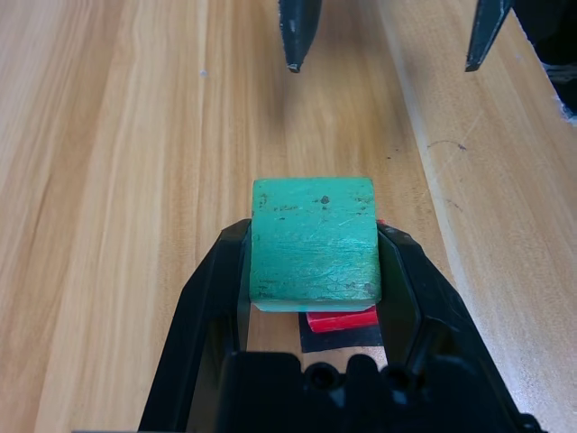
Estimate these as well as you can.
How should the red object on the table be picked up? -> Move whatever is above it out of the way first, then grip it gently by two opposite sides.
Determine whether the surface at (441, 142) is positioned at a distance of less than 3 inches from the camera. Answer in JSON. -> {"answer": false}
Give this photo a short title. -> Gripper Holding a Green Block
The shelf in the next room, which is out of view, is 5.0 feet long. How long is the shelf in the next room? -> The shelf in the next room is 5.0 feet long.
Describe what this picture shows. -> A black gripper holds a worn green block above a red block and a dark patch on a wood-grain surface.
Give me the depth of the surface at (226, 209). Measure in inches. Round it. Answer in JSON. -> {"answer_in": 9}
